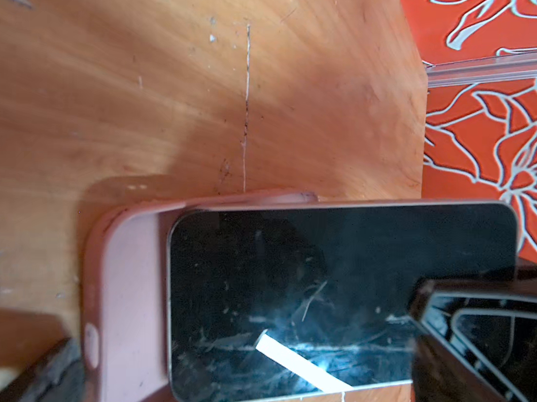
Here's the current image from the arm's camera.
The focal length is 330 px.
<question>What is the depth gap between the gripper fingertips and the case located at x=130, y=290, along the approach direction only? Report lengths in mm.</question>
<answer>approx. 21 mm</answer>
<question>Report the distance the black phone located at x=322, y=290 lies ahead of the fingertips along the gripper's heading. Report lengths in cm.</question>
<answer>approx. 3.3 cm</answer>
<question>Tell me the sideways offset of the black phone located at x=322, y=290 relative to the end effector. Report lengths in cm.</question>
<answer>3.3 cm right</answer>
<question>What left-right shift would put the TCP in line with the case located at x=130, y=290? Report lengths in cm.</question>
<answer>3.6 cm left</answer>
